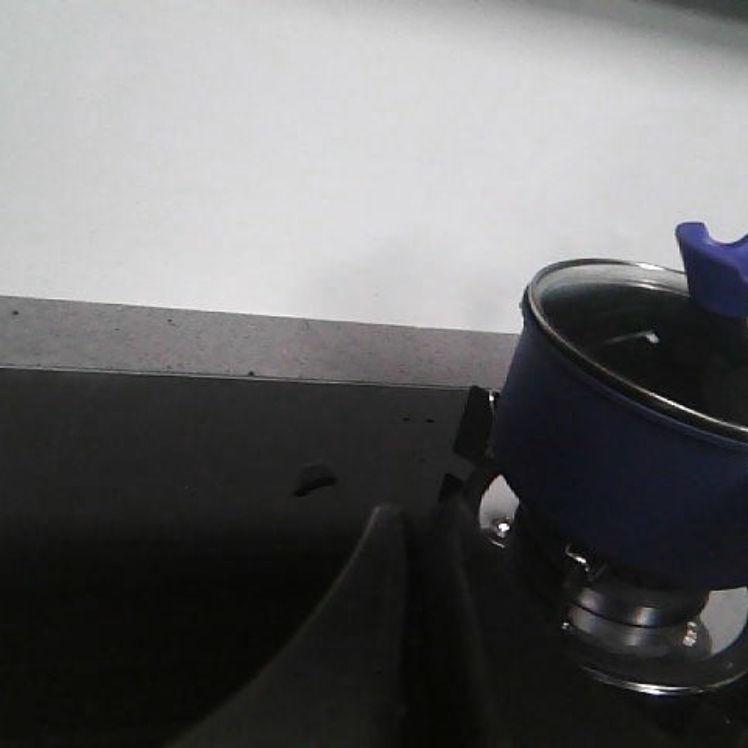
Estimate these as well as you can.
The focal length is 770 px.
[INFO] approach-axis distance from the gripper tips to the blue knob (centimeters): 20.8
